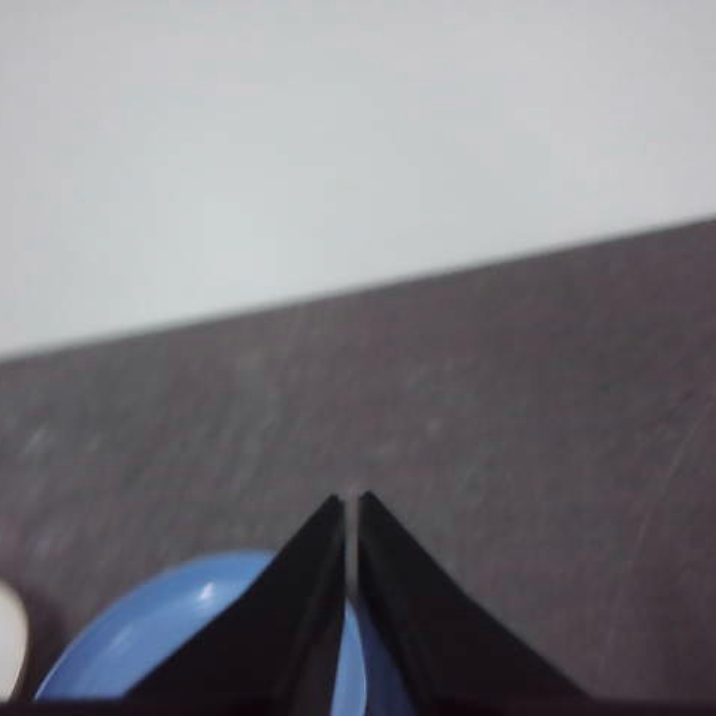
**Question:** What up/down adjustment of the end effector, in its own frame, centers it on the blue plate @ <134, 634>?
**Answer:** 0.244 m down

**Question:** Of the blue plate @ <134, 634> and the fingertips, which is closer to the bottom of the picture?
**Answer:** The blue plate @ <134, 634>

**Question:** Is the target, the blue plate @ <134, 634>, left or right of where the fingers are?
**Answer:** Left

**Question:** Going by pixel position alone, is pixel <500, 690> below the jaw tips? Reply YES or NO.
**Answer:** YES

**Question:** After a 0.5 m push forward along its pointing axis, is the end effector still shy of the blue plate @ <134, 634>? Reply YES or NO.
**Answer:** NO

